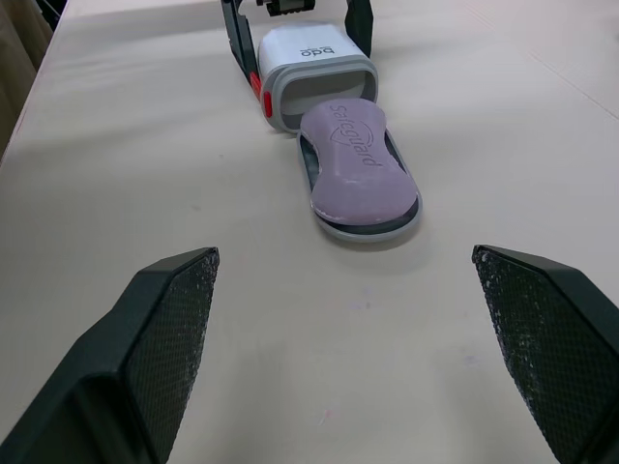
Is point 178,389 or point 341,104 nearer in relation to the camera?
point 178,389

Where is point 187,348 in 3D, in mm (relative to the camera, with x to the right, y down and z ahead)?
(-27, 24, 79)

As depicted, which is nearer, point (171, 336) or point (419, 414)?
point (171, 336)

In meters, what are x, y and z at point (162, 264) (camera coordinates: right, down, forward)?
(-0.033, 0.007, 0.082)

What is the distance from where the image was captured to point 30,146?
0.26 metres

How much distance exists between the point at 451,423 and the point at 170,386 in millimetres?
86

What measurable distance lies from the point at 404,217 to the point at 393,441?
9.8 cm

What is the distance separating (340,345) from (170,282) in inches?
3.54

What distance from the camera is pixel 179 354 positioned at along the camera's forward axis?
0.243 ft

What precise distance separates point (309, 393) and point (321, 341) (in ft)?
0.07

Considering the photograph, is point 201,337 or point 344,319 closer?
point 201,337

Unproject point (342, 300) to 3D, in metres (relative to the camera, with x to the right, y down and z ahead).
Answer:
(0.012, 0.029, 0.162)

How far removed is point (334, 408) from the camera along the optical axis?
13.0 cm

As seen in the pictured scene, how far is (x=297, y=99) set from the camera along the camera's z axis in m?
0.25

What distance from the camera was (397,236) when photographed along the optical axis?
0.19 metres

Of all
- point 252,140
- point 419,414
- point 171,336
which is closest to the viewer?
point 171,336

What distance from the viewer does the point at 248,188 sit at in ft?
0.73

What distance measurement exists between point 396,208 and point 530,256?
9.2 centimetres

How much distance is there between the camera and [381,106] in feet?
0.93

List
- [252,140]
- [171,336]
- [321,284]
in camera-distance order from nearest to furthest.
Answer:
[171,336] < [321,284] < [252,140]

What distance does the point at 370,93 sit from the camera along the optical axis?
250 millimetres

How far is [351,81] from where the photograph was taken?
24.9 centimetres
